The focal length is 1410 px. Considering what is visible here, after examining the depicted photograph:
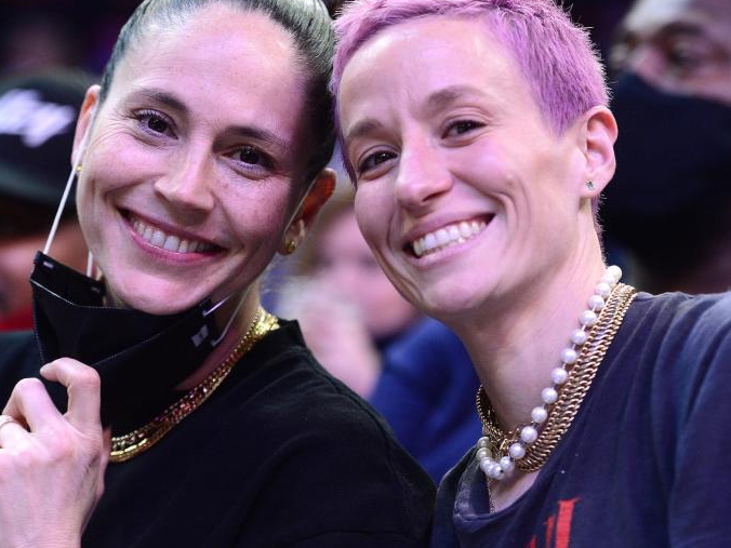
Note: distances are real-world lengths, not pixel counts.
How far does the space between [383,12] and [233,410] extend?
2.07ft

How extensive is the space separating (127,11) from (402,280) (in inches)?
233

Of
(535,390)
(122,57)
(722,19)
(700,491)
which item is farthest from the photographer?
(722,19)

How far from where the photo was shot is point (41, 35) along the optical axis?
723 centimetres

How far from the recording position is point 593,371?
183 cm

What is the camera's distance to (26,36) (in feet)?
23.8

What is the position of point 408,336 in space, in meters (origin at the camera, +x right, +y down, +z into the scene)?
(0.11, 0.17, 3.77)

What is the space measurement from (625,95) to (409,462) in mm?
1456

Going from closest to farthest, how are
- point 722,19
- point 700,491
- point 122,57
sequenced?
point 700,491, point 122,57, point 722,19

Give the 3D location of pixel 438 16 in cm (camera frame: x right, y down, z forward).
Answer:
(10, -35, 190)

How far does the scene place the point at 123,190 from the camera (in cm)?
212

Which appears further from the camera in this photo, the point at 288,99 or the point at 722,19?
the point at 722,19

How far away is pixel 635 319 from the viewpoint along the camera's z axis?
1.84 meters

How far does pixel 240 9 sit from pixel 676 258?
1686 millimetres

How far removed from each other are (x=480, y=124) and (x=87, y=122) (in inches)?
30.5

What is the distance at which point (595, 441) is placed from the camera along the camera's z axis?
1772 mm

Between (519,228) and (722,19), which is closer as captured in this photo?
(519,228)

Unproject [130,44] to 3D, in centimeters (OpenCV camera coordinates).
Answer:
(-37, -36, 220)

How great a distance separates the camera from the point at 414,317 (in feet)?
15.5

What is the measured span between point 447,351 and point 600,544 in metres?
1.72

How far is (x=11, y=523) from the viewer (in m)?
1.89

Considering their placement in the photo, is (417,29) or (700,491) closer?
(700,491)

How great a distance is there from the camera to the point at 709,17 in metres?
3.52
